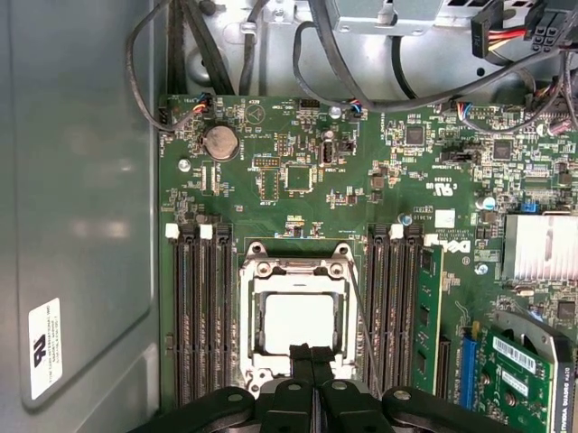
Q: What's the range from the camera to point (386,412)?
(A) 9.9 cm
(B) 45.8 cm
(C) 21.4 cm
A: A
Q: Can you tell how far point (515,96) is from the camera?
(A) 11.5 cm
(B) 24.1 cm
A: B
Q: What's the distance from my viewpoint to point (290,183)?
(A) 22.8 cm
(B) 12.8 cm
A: A
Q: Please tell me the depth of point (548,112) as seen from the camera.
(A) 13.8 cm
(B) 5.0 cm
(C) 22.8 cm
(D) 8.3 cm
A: C
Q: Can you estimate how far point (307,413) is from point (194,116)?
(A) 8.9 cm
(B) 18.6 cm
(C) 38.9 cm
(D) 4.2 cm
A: B
